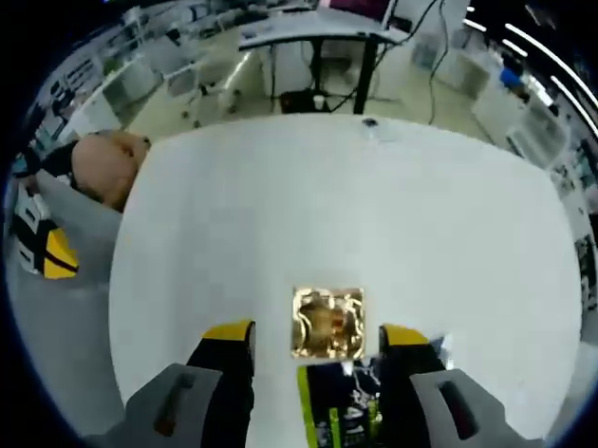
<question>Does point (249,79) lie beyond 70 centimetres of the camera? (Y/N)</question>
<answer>Y</answer>
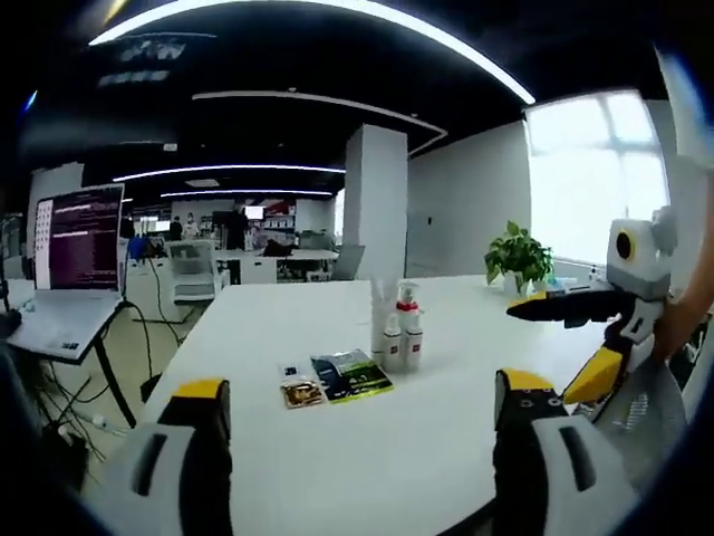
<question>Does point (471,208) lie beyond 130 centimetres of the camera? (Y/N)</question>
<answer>Y</answer>
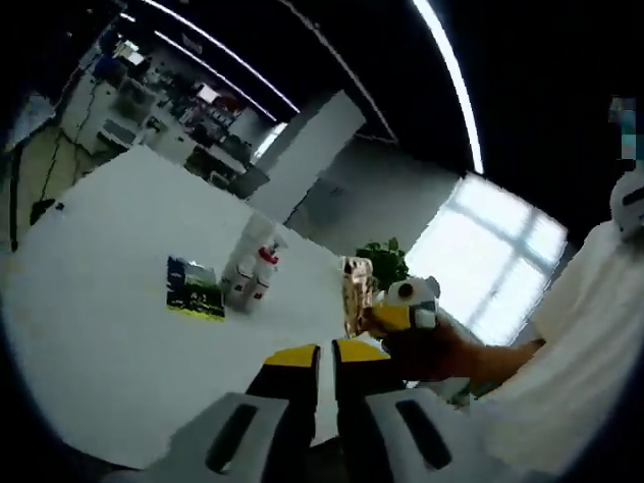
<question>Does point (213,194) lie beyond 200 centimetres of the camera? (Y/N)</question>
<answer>N</answer>
